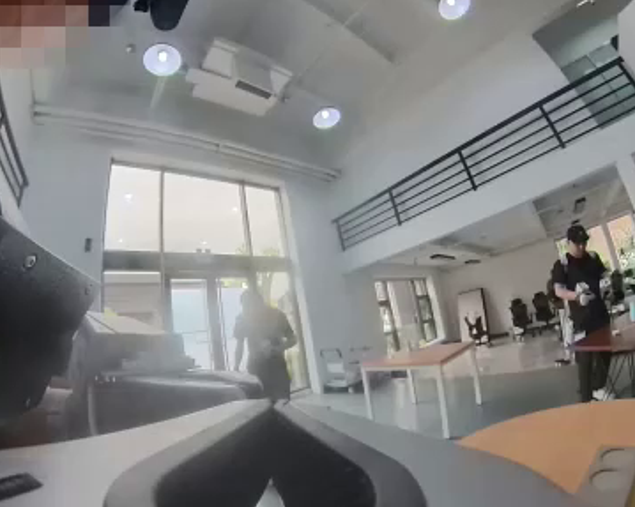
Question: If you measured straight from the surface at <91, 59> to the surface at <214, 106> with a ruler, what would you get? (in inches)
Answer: 113.8 inches

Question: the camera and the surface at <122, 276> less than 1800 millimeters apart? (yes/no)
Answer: no

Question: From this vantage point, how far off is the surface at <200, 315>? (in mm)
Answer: 4807 millimeters

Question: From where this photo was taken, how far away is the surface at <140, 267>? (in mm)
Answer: 4265 millimeters

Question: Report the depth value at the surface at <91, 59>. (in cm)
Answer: 336.1 centimeters

